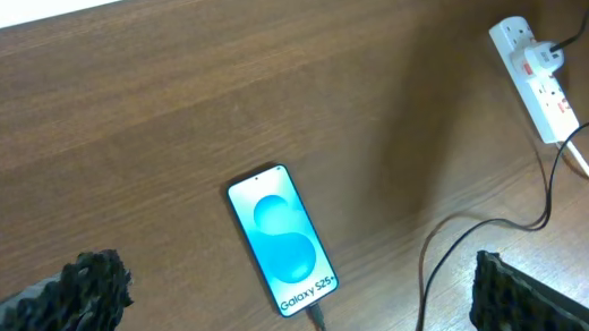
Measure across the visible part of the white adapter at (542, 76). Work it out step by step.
Physical span: about 20.1 cm
Edges: (513, 18), (571, 133)
Apparent span = sqrt((571 - 513)^2 + (133 - 18)^2) = 129 px
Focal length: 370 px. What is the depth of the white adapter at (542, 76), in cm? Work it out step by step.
Distance from the camera = focal length * physical span / apparent span = 370 * 20.1 / 129 = 57.7 cm
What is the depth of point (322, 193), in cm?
45.2
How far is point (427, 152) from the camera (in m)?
0.509
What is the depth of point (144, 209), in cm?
38.9
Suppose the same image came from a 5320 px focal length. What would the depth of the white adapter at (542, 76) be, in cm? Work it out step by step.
Distance from the camera = focal length * physical span / apparent span = 5320 * 20.1 / 129 = 828.9 cm
